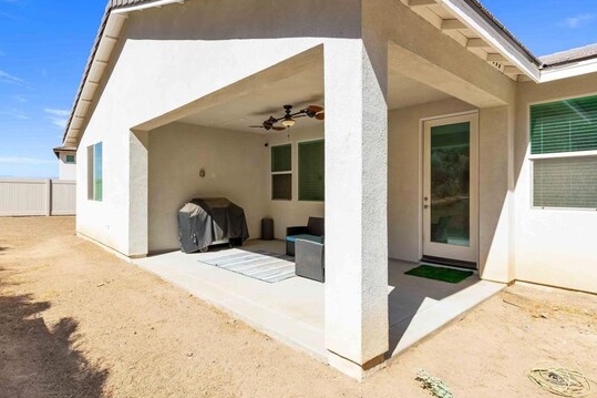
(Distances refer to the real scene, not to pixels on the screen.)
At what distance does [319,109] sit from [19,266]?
7248 mm

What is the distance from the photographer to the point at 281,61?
3158mm

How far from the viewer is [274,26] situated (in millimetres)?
3239

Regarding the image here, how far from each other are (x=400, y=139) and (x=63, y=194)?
57.1ft

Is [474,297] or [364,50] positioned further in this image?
[474,297]

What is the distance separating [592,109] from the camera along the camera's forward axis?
4.67m

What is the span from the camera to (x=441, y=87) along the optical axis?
415cm

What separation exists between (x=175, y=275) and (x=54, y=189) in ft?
48.7

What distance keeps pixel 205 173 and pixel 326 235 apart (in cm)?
614

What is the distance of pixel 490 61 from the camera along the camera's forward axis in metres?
4.42

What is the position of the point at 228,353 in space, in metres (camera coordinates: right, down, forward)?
(-0.71, 1.54, 3.21)

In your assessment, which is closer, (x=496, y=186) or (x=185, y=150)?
(x=496, y=186)

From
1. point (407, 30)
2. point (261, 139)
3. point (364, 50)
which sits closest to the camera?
point (364, 50)

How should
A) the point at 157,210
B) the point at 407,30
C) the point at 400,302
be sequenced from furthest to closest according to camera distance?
the point at 157,210
the point at 400,302
the point at 407,30

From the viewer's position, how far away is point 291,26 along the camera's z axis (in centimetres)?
305

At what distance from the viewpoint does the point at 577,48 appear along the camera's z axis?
16.8 ft

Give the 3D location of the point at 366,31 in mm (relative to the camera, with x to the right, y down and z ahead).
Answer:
(543, -1362, 2537)

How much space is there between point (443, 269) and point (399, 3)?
4.64m

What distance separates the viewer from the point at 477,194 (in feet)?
18.7

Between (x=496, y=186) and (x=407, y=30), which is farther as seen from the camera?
(x=496, y=186)

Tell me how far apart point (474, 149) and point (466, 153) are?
175 mm

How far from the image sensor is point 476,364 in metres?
3.09

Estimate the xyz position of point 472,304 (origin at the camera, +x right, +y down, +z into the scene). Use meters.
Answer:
(2.28, 1.38, 4.33)
